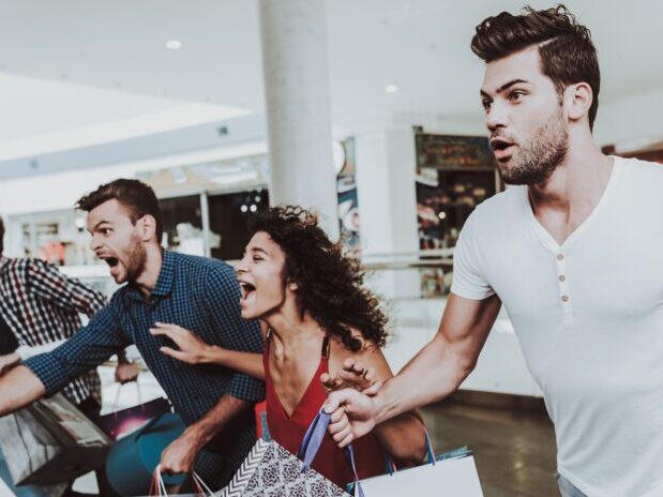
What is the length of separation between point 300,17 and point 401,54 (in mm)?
5045

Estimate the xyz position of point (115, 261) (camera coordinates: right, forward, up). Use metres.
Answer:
(-0.79, 2.72, -0.05)

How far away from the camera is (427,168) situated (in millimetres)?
15949

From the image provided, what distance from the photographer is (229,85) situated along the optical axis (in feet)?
38.1

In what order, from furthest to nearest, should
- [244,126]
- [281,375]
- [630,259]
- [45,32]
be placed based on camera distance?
[244,126] > [45,32] > [281,375] > [630,259]

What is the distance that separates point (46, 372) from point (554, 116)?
193 centimetres

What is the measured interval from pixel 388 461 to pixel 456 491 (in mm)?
177

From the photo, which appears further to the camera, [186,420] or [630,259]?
[186,420]

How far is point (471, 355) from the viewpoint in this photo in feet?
6.27

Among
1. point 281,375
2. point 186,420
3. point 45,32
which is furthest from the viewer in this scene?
point 45,32

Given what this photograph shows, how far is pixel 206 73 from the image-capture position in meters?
10.7

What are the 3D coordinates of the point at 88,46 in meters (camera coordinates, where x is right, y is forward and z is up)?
(-2.89, 8.98, 2.40)

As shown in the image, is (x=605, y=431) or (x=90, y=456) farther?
(x=90, y=456)

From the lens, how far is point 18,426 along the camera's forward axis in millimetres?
2848

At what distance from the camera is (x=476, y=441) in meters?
5.60

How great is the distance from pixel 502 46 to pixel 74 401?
261 centimetres

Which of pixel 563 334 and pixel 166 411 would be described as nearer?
pixel 563 334

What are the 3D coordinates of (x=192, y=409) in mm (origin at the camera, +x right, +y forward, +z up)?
(-507, 2690, -588)

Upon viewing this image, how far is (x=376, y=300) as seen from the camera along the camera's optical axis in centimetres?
242

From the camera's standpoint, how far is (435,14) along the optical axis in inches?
338

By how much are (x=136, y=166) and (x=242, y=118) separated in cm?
403

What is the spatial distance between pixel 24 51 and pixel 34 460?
295 inches

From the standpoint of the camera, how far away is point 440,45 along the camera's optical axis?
395 inches
